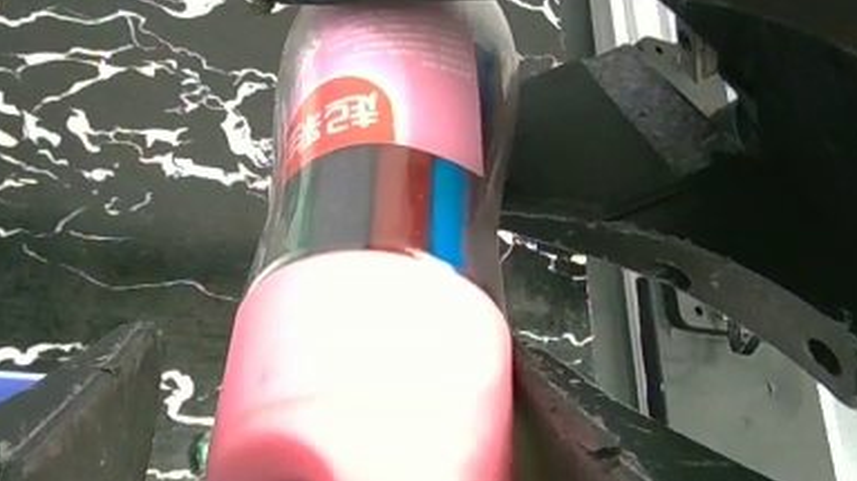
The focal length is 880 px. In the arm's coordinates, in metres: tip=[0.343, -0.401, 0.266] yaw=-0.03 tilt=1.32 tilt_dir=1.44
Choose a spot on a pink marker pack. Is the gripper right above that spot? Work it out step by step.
Pink marker pack: pixel (361, 453)
Spot straight below the gripper: (325, 351)
Error right in the image ≈ -0.009 m, ignoring height (the point only appears right of the landing spot because of the viewpoint)
Error up in the image ≈ -0.025 m
Image right, in the arm's axes = (cos(yaw), sin(yaw)) = (cos(-0.03), sin(-0.03)) = (1.000, -0.030)
Image up, in the arm's axes = (-sin(yaw), cos(yaw)) = (0.030, 1.000)
Move = error right × image right + error up × image up = -0.009 × (1.000, -0.030) + (-0.025) × (0.030, 1.000) = (-0.010, -0.025) m
New position = tip + move = (0.343, -0.401) + (-0.010, -0.025) = (0.333, -0.426) m
Distance to move = √((-0.010)² + (-0.025)²) = 0.027 m
Lined up (within 0.02 m)? 0.027 ≥ 0.02, so no
